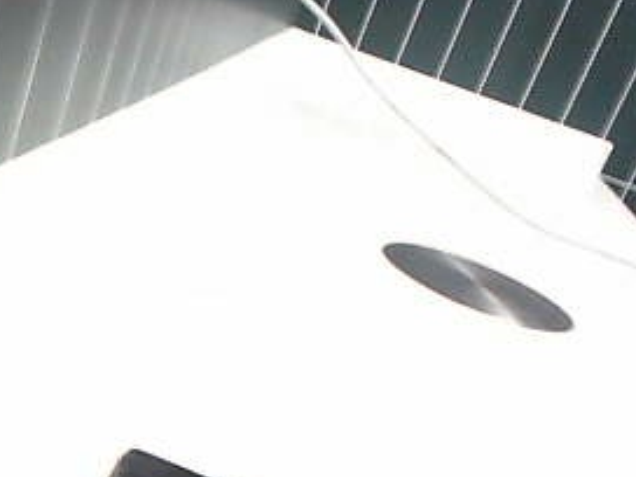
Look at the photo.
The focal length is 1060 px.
A straight line from the round grey disc seen at x=475, y=286 to the white counter seen at x=340, y=365 would be 32.0 cm long.
Of the white counter seen at x=340, y=365 and the round grey disc seen at x=475, y=286, the camera is closer to the white counter.
Point x=431, y=64 lies at roughly 205.0 cm from the camera.
